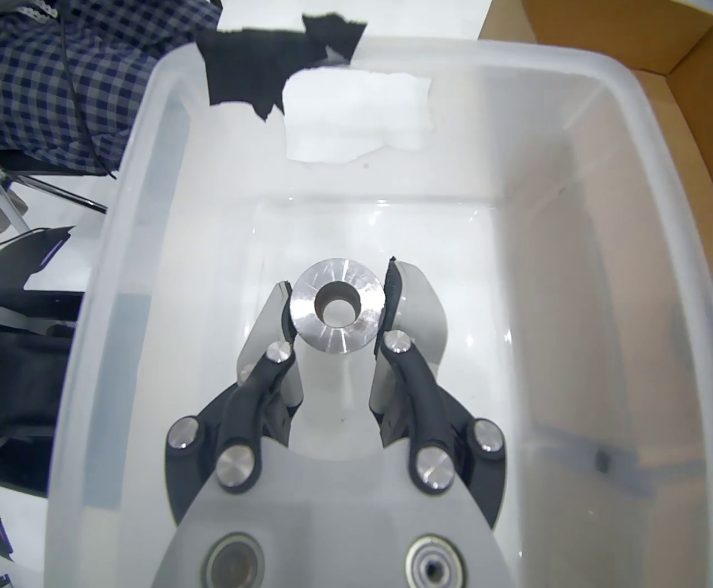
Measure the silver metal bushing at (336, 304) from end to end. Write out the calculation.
Real size ~ 3.8 cm
Edges: (325, 351), (347, 259)
Apparent size = sqrt((347 - 325)**2 + (351 - 259)**2) = 95 px
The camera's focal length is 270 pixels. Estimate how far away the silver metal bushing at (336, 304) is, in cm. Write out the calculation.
Distance from the camera = focal length * real size / apparent size = 270 * 3.8 / 95 = 10.8 cm
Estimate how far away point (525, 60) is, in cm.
9.8
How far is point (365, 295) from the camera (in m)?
0.11
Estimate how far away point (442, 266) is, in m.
0.18
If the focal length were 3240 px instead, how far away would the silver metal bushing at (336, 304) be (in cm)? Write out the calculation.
Distance from the camera = focal length * real size / apparent size = 3240 * 3.8 / 95 = 129.6 cm
